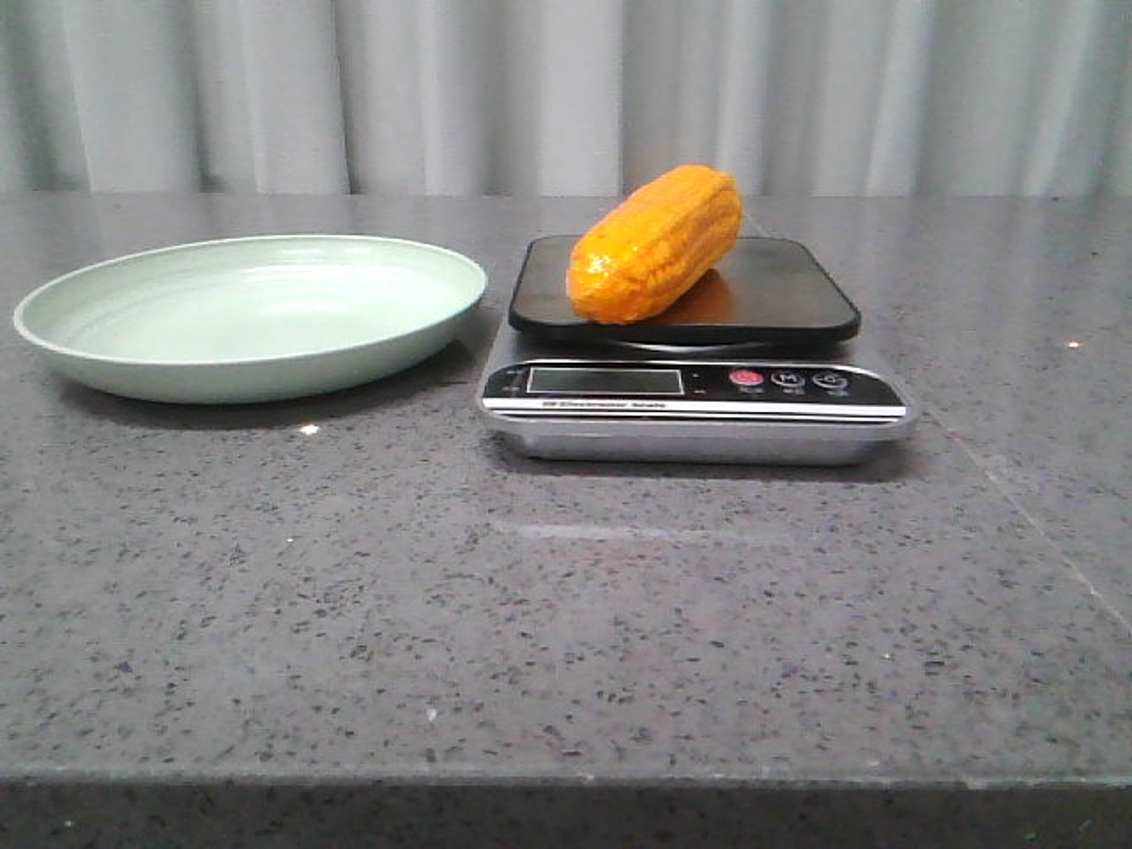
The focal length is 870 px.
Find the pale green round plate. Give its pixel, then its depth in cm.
(145, 324), 42.5 cm
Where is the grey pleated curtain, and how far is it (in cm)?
(101, 99), 73.4 cm
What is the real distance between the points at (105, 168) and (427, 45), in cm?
30.3
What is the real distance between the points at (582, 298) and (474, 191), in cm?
51.6
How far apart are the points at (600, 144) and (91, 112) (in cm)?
43.3
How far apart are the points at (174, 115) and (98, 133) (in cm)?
6.4
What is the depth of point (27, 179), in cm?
78.5
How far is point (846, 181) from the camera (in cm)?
81.4
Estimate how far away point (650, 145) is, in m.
0.824
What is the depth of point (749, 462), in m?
0.288
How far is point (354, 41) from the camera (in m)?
0.776
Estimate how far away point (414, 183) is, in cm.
80.1
